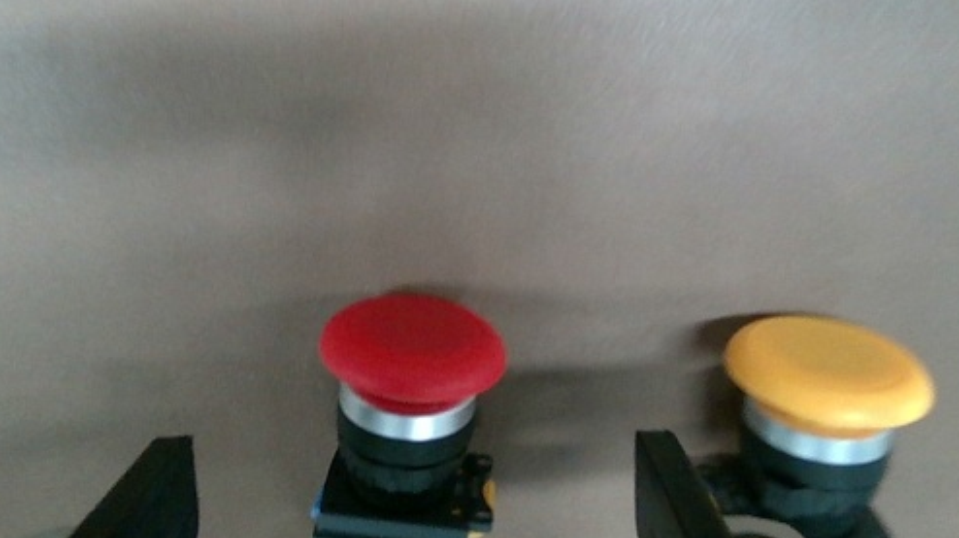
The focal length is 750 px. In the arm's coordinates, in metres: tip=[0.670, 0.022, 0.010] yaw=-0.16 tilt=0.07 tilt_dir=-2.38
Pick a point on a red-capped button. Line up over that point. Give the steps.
Red-capped button: pixel (412, 377)
Going straight down, the gripper lands at: (415, 447)
Gap right in the image: about 0.001 m
Gap up in the image: about 0.021 m
Image right, in the arm's axes = (cos(yaw), sin(yaw)) = (cos(-0.16), sin(-0.16)) = (0.987, -0.159)
Image up, in the arm's axes = (-sin(yaw), cos(yaw)) = (0.159, 0.987)
Move = gap right * image right + gap up * image up = 0.001 * (0.987, -0.159) + 0.021 * (0.159, 0.987) = (0.004, 0.021) m
Goal = tip + move = (0.670, 0.022) + (0.004, 0.021) = (0.674, 0.043) m
Distance to move = sqrt(0.004^2 + 0.021^2) = 0.021 m
Lined up before the move (within 0.02 m)? 0.021 >= 0.02, so no
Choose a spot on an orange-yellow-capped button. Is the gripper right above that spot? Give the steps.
Orange-yellow-capped button: pixel (829, 385)
Going straight down, the gripper lands at: (415, 447)
Gap right in the image: about 0.085 m
Gap up in the image: about 0.018 m
Image right, in the arm's axes = (cos(yaw), sin(yaw)) = (cos(-0.16), sin(-0.16)) = (0.987, -0.159)
Image up, in the arm's axes = (-sin(yaw), cos(yaw)) = (0.159, 0.987)
Move = gap right * image right + gap up * image up = 0.085 * (0.987, -0.159) + 0.018 * (0.159, 0.987) = (0.087, 0.004) m
Goal = tip + move = (0.670, 0.022) + (0.087, 0.004) = (0.757, 0.026) m
Distance to move = sqrt(0.087^2 + 0.004^2) = 0.087 m
Lined up (within 0.02 m)? 0.087 >= 0.02, so no
